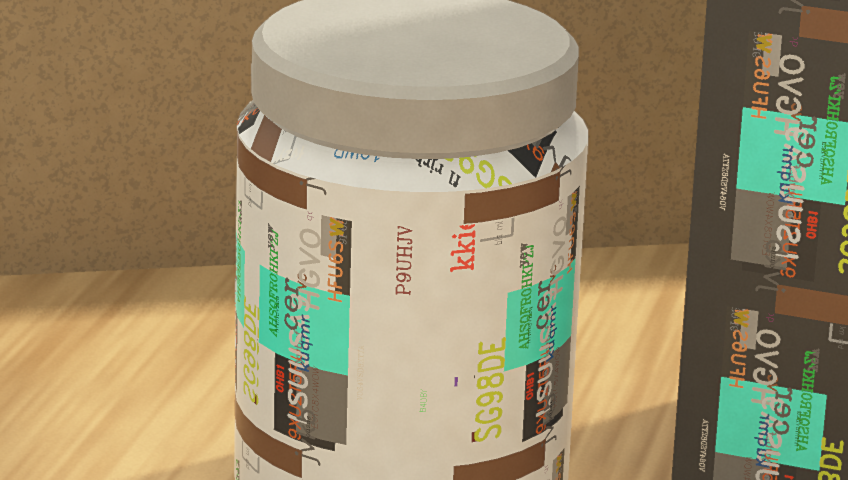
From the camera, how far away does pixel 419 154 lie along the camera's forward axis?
56.0 cm

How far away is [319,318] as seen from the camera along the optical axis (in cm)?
57.5

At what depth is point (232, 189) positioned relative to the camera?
73.4 centimetres

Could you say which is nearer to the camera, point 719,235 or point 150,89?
point 719,235

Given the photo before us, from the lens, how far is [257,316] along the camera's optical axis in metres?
0.588

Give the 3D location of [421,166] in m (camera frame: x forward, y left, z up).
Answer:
(0.562, 0.000, 0.014)

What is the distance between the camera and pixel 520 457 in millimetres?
592

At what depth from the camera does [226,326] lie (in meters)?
0.707

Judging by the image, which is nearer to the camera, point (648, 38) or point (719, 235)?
point (719, 235)

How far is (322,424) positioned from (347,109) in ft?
0.222

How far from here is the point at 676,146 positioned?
754mm

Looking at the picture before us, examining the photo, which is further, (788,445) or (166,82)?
(166,82)

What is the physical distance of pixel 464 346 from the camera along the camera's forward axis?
57.4 cm

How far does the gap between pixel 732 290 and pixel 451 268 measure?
7.0cm

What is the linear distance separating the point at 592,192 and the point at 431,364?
189 mm

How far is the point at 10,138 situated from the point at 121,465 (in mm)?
116

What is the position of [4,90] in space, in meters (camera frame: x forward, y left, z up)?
(0.712, 0.104, 0.037)
